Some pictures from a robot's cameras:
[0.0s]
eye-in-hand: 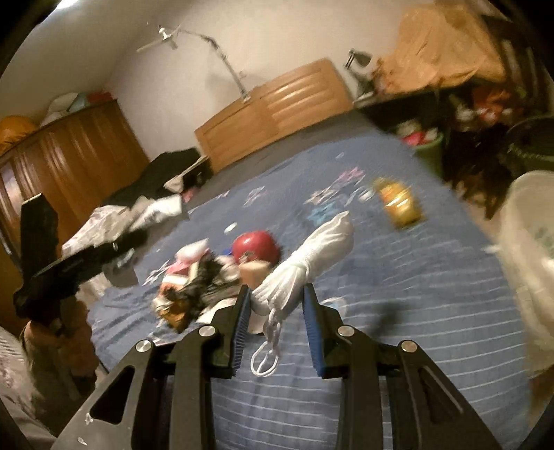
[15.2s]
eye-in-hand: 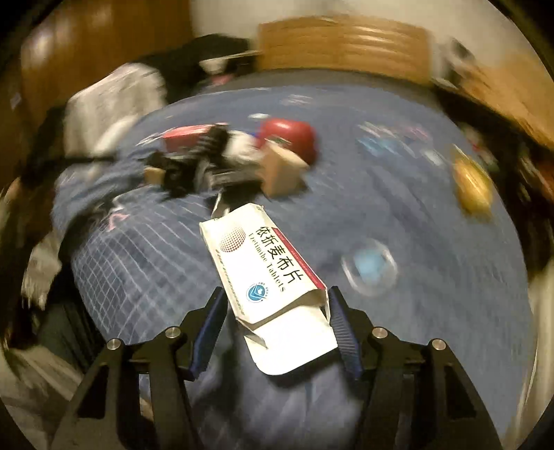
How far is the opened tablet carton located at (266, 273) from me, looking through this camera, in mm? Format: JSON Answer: {"estimate_mm": 130}
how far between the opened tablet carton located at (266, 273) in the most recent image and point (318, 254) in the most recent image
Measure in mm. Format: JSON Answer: {"estimate_mm": 58}
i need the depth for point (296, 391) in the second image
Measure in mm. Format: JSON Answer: {"estimate_mm": 103}
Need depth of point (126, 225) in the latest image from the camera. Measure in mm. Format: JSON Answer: {"estimate_mm": 241}
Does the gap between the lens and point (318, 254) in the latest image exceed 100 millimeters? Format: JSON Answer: {"estimate": true}
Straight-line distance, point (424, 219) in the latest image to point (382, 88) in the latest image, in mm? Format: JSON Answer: {"estimate_mm": 1159}
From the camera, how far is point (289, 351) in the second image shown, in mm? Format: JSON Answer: {"estimate_mm": 98}
